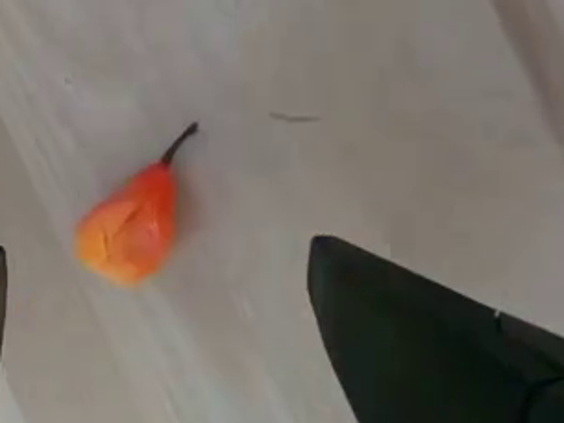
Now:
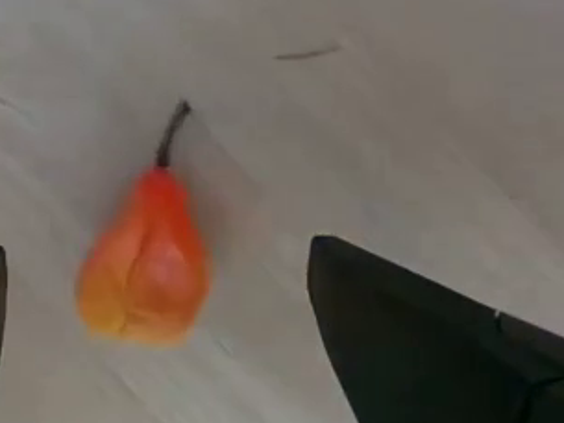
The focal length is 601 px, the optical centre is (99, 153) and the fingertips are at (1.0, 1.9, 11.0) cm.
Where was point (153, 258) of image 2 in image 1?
[136, 227]
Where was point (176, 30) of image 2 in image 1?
[206, 71]
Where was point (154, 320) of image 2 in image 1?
[124, 266]
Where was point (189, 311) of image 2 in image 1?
[151, 266]
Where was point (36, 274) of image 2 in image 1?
[54, 209]
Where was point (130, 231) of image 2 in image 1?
[127, 203]
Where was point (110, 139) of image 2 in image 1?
[135, 132]
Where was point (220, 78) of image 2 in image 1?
[225, 115]
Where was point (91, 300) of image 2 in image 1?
[86, 238]
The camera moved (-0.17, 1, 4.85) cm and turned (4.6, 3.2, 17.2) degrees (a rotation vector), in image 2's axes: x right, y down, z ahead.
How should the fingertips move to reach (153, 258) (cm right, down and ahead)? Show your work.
Same point in image 1: (136, 227)
Lens distortion: small
Without the rotation = (136, 227) rotated by (-4.6, -3.2, -17.2) degrees = (131, 266)
Shift in x = 131 − 153 = -22 px
Pixels from centre = 131 − 99 = 32 px
Depth = (focal length × move right − pixels from centre × move ahead) ÷ shift = (601 × (-0.17) − 32 × 4.85) ÷ (-22) = (-102.17 − 155.2) ÷ (-22) = -257.37 ÷ (-22) = 11.7 cm
Right of the camera = (x − centre x) × depth ÷ focal length = (153 − 99) × 11.7 ÷ 601 = 1.1 cm
Down from the camera = (y − centre y) × depth ÷ focal length = (258 − 153) × 11.7 ÷ 601 = 2.0 cm
Offset = (right, down, depth) − fingertips = (1.1, 2.0, 11.7) − (1.0, 1.9, 11.0) = (0.1, 0.1, 0.7) cm
Would the fingertips close on that exact spot? maybe
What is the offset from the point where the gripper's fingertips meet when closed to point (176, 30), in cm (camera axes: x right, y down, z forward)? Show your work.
Same point in image 1: (206, 71)
Lens distortion: small
Without the rotation = (206, 71) rotated by (-4.6, -3.2, -17.2) degrees = (150, 97)
Shift in y = 97 − 30 = 67 px
Pixels from centre = 97 − 153 = -56 px
Depth = (focal length × move down − pixels from centre × move ahead) ÷ shift = (601 × 1 − (-56) × 4.85) ÷ 67 = (601 − (-271.6)) ÷ 67 = 872.6 ÷ 67 = 13.0 cm
Right of the camera = (x − centre x) × depth ÷ focal length = (176 − 99) × 13.0 ÷ 601 = 1.7 cm
Down from the camera = (y − centre y) × depth ÷ focal length = (30 − 153) × 13.0 ÷ 601 = -2.7 cm
Offset = (right, down, depth) − fingertips = (1.7, -2.7, 13.0) − (1.0, 1.9, 11.0) = (0.7, -4.6, 2.0) cm
Would the fingertips close on that exact spot? no
